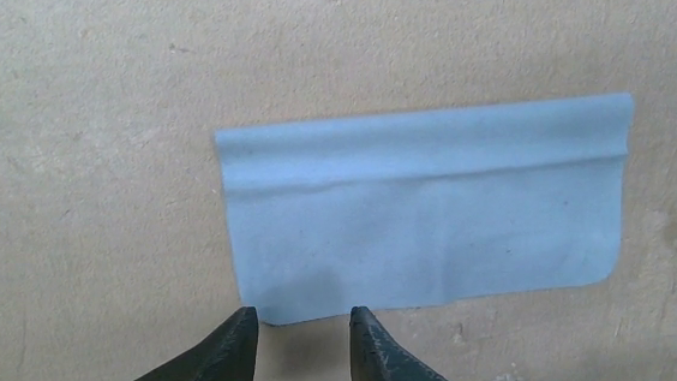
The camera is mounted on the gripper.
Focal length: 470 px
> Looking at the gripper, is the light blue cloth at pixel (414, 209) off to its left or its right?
right
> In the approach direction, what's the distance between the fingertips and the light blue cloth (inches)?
approximately 1.3 in
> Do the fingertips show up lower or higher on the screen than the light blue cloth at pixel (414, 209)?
lower
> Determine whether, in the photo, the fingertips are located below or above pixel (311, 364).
above
